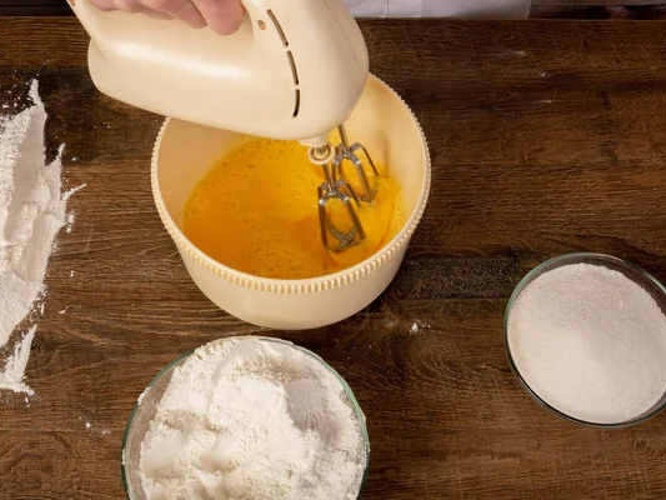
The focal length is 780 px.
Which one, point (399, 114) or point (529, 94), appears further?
point (529, 94)

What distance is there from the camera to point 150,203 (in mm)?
853

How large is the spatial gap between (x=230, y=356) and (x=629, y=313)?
1.27 feet

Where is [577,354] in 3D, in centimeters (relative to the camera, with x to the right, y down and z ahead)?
(23, 10, 73)

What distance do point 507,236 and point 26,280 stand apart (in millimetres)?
515

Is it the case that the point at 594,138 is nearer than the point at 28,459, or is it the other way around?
the point at 28,459

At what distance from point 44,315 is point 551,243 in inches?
21.4

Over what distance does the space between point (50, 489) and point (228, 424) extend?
19cm

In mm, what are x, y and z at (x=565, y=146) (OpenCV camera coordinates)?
(265, -118, 888)

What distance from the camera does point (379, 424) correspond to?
757 mm

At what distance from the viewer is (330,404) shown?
694 mm

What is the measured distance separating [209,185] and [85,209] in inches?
5.6

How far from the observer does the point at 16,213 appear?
84cm

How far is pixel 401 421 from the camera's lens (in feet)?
2.48

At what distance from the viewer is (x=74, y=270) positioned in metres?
0.82

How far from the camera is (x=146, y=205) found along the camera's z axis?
2.79 ft

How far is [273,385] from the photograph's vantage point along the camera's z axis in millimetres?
678

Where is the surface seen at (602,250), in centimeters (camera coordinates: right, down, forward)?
(29, 0, 84)

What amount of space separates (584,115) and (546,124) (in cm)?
5

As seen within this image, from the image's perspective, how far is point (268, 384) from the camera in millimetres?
679
